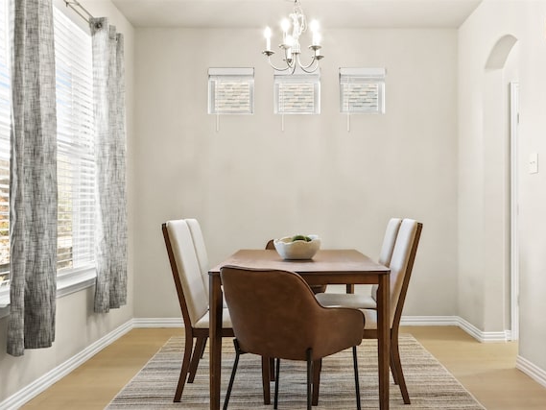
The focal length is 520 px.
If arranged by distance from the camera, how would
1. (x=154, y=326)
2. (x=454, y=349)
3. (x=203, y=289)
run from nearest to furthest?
1. (x=203, y=289)
2. (x=454, y=349)
3. (x=154, y=326)

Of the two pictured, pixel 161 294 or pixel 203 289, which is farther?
pixel 161 294

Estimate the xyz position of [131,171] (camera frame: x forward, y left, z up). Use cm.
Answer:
(474, 127, 30)

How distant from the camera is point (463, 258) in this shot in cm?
463

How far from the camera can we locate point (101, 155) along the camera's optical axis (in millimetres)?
3783

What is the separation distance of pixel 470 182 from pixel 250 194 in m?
1.92

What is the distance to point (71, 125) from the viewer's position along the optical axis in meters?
3.58

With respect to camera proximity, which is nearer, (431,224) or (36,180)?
(36,180)

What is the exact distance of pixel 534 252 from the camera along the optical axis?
3256 mm

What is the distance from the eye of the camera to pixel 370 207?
4.79 meters

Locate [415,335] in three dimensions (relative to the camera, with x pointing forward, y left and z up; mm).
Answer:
(4388, -1186, -1090)

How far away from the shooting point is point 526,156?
133 inches

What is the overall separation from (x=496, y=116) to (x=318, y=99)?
4.99 ft

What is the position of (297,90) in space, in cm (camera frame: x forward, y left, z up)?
(481, -23, 105)

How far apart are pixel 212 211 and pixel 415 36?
245 centimetres

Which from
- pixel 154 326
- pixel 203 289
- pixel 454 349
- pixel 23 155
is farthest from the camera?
pixel 154 326

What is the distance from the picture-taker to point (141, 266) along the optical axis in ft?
15.8

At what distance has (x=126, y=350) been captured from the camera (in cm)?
394

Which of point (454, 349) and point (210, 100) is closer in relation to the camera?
point (454, 349)

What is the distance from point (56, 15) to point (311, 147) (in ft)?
7.77

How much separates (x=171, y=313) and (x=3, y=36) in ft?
9.38

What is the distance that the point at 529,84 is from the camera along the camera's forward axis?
3338 millimetres

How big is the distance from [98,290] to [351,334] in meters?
2.05
